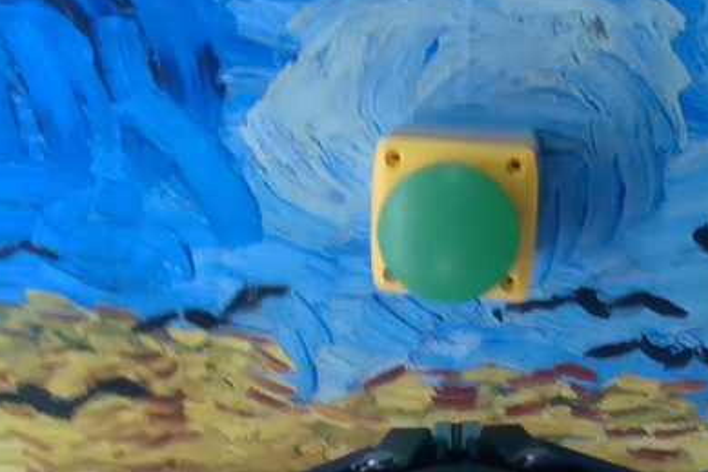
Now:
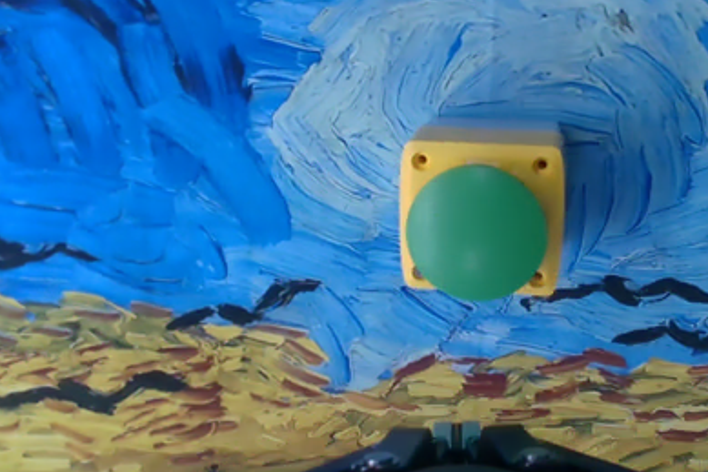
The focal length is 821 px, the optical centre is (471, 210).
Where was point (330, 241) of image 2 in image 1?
[301, 245]
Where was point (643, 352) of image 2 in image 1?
[614, 367]
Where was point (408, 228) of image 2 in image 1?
[379, 228]
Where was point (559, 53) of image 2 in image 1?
[535, 60]
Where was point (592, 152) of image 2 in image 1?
[567, 160]
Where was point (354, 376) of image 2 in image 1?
[321, 386]
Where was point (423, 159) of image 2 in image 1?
[396, 157]
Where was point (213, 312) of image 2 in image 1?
[179, 316]
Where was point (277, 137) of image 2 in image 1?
[250, 136]
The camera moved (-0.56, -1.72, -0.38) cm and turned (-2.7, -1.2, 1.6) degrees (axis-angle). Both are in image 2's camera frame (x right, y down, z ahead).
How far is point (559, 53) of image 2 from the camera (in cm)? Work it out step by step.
Same point in image 1: (535, 60)
Lens distortion: small
Corrected for the turn = (535, 60) rotated by (2.7, 1.2, -1.6) degrees = (548, 17)
Disparity in y = 17 - 53 = -36 px
Pixels from centre = 17 - 210 = -193 px
Depth = (focal length · move down - pixels from centre · move ahead) / disparity = (821 · (-1.72) - (-193) · (-0.38)) / (-36) = (-1412.12 - 73.34) / (-36) = -1485.46 / (-36) = 41.3 cm
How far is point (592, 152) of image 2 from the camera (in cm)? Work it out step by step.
Same point in image 1: (567, 160)
Lens distortion: small
Corrected for the turn = (567, 160) rotated by (2.7, 1.2, -1.6) degrees = (583, 118)
Disparity in y = 118 - 152 = -34 px
Pixels from centre = 118 - 210 = -92 px
Depth = (focal length · move down - pixels from centre · move ahead) / disparity = (821 · (-1.72) - (-92) · (-0.38)) / (-34) = (-1412.12 - 34.96) / (-34) = -1447.08 / (-34) = 42.6 cm
